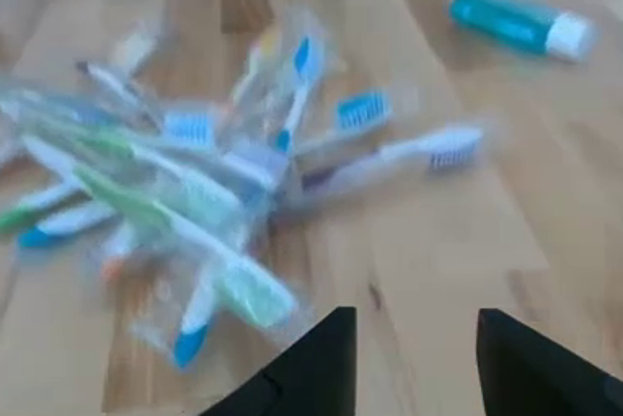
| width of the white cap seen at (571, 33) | 0.026 m |
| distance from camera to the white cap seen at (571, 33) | 0.306 m |
